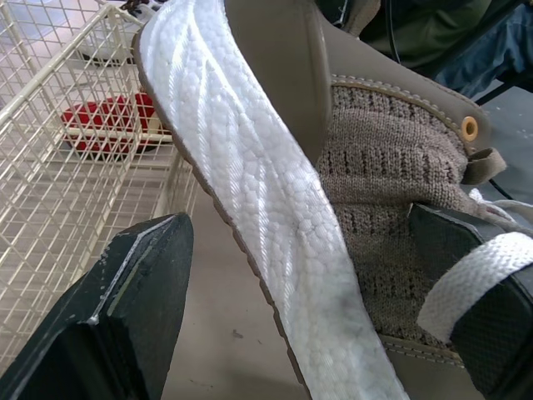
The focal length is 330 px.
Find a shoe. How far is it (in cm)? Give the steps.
Location: (313, 139)
Opposite edges: (240, 245), (484, 115)
Span in pixels = sqrt((484 - 240)^2 + (245 - 115)^2) = 276 px
Actual span: about 9.5 cm
Distance from the camera = focal length * actual span / span in pixels = 330 * 9.5 / 276 = 11.4 cm
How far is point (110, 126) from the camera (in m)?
0.31
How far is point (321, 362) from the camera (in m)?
0.09
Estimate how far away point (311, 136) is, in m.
0.10
